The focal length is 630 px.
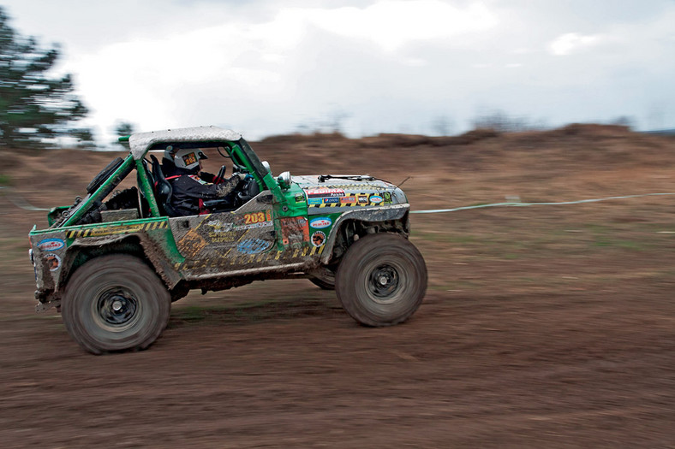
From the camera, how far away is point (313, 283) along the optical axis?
8227 millimetres

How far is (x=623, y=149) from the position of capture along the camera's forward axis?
16.4 m

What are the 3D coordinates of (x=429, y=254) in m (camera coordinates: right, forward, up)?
(1.45, 9.83, -0.47)

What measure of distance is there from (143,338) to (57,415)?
1.34 m

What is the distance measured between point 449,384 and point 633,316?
275 cm

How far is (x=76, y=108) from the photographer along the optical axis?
598 inches

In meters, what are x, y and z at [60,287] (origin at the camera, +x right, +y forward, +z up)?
(-2.53, 5.70, -0.58)

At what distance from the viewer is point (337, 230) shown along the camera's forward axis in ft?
19.9

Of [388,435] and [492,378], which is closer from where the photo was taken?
[388,435]

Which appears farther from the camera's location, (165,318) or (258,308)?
(258,308)

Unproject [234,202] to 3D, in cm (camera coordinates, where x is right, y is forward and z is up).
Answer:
(-102, 621, 22)

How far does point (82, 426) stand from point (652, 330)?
5055mm

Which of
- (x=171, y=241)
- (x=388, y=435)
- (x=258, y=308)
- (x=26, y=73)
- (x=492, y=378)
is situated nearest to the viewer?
(x=388, y=435)

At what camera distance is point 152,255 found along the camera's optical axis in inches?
226

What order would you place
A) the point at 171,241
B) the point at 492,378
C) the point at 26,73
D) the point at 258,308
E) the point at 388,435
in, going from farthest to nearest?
the point at 26,73 → the point at 258,308 → the point at 171,241 → the point at 492,378 → the point at 388,435

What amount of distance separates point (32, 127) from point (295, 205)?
11630mm

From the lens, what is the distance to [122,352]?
228 inches

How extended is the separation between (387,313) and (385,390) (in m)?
1.58

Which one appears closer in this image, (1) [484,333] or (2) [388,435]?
(2) [388,435]

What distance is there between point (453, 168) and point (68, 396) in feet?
40.7

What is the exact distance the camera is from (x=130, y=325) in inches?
227

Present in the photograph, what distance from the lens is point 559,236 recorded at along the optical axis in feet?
35.6

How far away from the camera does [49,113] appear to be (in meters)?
15.0
